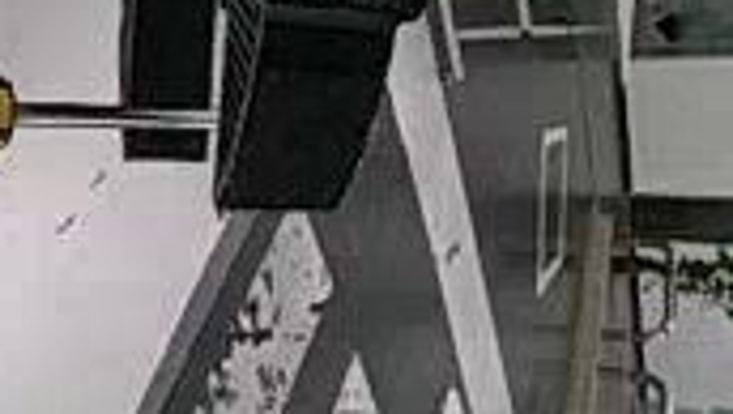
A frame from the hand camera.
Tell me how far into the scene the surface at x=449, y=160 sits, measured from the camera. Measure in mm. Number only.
4246

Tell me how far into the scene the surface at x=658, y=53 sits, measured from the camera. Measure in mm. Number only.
8407

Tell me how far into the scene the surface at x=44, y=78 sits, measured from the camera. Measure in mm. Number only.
493

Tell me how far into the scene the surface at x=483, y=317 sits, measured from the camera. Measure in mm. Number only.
4822

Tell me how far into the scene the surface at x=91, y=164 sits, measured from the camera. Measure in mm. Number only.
534

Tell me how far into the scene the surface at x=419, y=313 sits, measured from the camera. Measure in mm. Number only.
3837

